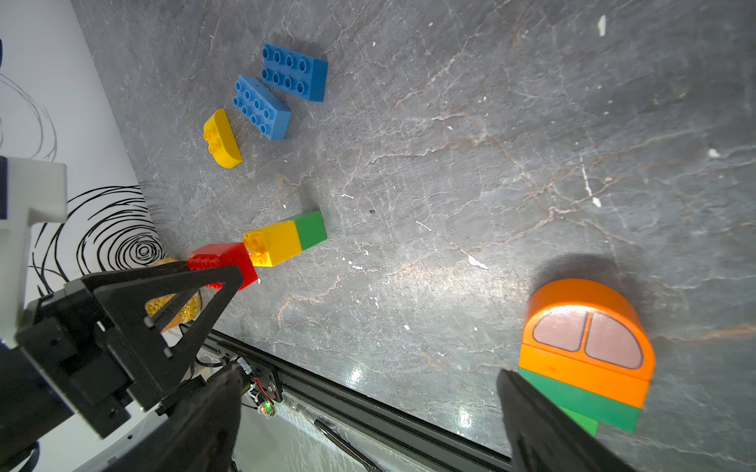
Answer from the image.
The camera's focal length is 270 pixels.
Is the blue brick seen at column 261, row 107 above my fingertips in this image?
yes

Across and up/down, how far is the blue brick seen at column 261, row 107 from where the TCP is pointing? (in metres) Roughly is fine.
left 0.11m, then up 0.08m

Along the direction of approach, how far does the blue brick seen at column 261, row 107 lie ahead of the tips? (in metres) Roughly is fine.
0.23m

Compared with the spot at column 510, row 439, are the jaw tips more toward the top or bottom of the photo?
top

